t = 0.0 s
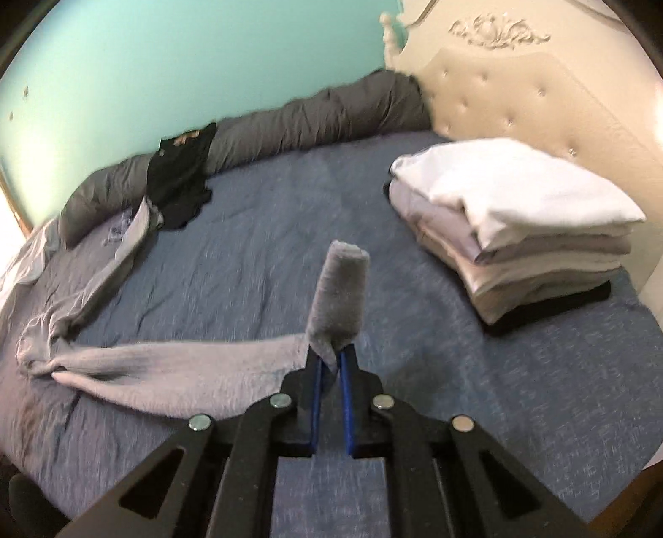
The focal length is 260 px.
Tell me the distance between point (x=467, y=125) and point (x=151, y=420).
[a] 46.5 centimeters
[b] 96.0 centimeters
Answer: b
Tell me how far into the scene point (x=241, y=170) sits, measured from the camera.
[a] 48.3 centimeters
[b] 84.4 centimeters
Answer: b
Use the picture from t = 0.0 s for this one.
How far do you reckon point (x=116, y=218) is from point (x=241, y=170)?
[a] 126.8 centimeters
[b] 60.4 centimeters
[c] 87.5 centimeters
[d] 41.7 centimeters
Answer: b
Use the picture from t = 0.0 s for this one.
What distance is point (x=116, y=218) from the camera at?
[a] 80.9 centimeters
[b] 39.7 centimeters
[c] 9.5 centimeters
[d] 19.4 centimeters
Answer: a
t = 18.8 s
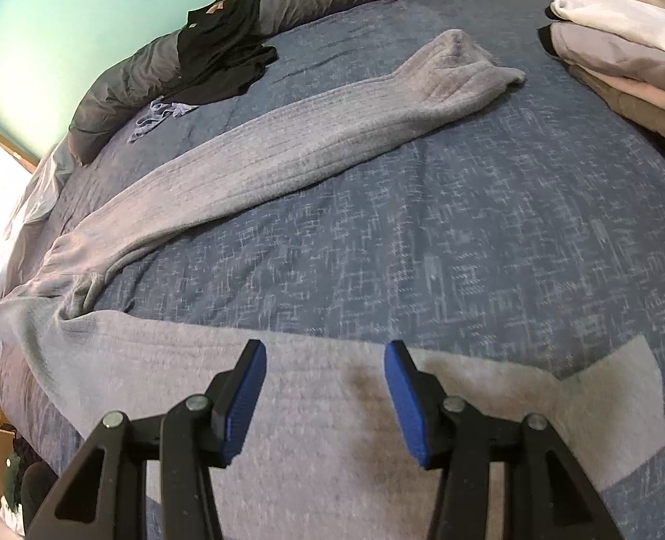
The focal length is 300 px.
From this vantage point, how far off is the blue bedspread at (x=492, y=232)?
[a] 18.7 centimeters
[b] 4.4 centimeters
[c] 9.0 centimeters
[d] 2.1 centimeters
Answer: a
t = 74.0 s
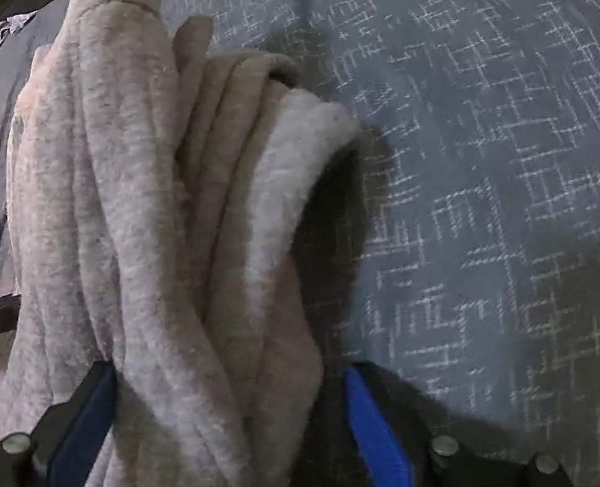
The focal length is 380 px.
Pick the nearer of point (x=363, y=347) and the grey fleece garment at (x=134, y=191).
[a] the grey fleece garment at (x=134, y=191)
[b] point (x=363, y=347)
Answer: a
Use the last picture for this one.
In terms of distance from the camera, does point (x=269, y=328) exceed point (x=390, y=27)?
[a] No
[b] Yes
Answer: a
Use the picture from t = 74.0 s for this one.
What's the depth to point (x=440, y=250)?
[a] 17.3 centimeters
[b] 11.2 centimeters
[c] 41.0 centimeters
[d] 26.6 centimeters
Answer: b
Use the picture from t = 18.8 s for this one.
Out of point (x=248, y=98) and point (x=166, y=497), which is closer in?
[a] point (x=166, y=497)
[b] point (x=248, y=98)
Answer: a
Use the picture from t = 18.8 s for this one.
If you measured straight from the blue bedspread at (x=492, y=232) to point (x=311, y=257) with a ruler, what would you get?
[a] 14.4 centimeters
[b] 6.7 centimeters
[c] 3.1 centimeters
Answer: a
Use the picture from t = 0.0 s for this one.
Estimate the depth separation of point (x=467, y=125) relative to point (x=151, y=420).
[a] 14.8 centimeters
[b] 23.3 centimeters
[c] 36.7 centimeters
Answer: c
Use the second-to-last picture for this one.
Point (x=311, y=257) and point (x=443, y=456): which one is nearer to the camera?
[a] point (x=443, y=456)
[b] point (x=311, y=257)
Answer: a
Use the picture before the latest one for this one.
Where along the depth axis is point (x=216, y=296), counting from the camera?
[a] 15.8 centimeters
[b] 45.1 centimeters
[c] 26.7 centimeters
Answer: c
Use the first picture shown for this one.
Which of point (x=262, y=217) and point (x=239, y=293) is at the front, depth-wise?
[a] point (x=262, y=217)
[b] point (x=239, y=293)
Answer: b
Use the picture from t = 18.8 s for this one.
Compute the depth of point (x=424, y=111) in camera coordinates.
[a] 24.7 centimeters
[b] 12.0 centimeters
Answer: a
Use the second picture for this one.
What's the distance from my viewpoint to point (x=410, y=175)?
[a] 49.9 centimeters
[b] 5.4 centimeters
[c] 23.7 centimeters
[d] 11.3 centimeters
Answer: c
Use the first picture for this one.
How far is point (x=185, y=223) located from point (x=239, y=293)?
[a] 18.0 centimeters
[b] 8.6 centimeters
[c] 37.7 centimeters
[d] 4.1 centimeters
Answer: c
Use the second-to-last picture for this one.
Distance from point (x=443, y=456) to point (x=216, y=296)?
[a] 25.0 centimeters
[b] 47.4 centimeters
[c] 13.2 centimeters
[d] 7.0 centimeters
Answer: a
